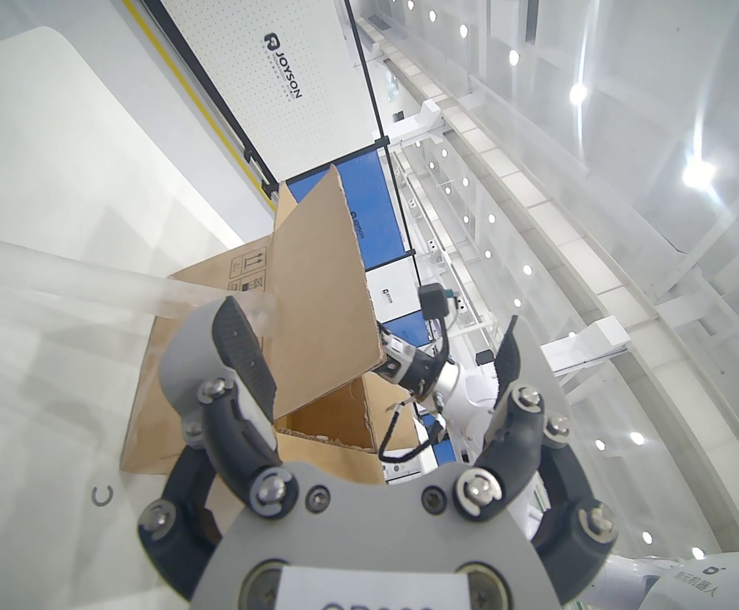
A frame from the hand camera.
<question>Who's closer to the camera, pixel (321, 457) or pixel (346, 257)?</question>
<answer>Going with pixel (346, 257).</answer>
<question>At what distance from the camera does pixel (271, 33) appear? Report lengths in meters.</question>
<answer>It's roughly 1.62 meters from the lens.</answer>
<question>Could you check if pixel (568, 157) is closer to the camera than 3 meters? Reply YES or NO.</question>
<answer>NO</answer>
